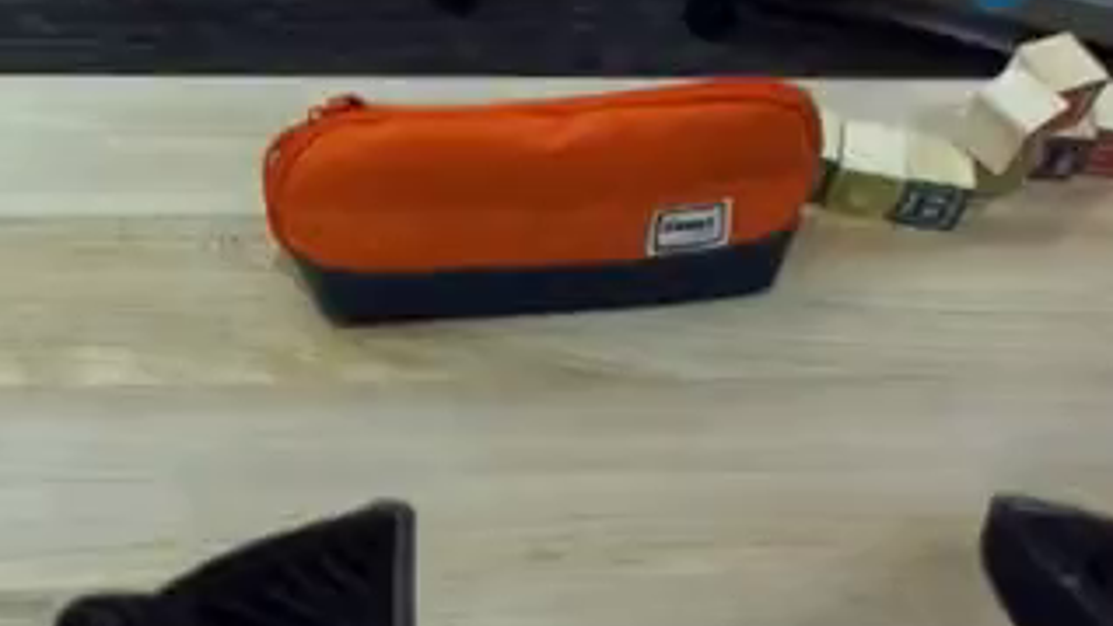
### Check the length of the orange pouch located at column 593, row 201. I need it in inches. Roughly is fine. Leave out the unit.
9

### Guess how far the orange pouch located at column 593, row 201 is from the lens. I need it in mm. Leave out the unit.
515

